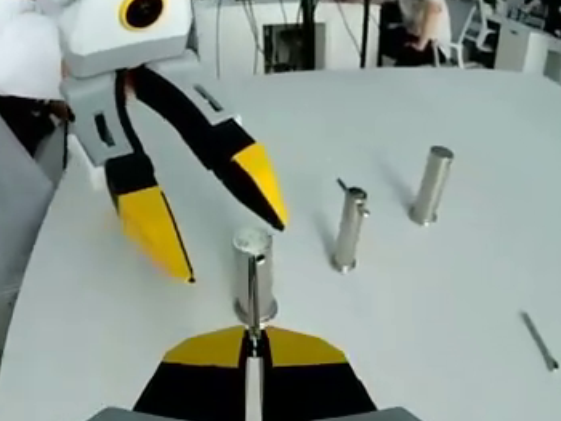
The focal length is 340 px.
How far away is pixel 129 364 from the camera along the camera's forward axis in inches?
6.72

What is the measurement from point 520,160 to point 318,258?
0.32 metres

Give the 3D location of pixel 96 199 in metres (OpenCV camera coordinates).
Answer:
(-0.173, -0.008, 0.290)

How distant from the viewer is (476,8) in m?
2.50

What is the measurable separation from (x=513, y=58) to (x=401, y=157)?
3.27 m

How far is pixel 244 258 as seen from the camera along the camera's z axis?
0.17 metres

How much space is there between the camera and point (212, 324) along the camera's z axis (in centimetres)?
19.8

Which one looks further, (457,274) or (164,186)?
(164,186)

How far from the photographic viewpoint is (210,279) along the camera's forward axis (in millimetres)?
226

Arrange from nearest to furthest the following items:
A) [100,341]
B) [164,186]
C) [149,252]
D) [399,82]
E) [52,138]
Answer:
[149,252]
[100,341]
[164,186]
[399,82]
[52,138]

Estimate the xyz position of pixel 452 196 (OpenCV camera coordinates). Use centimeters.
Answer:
(16.7, -1.0, 30.0)

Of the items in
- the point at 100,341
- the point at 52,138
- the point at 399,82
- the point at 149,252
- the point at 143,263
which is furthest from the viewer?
the point at 52,138

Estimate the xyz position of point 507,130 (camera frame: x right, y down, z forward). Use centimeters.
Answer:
(34.9, -10.9, 42.5)

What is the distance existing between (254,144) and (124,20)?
100mm

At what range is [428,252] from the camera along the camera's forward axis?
0.807 feet

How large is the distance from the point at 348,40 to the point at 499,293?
2.08 m

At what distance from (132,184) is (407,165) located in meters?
0.28

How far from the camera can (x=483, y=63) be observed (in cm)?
281.7

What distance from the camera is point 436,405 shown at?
153 mm

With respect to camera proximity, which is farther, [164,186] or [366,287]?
[164,186]

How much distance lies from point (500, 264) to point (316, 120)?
28.0cm

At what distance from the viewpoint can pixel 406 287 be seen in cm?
22.1

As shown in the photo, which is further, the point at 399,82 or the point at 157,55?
the point at 399,82
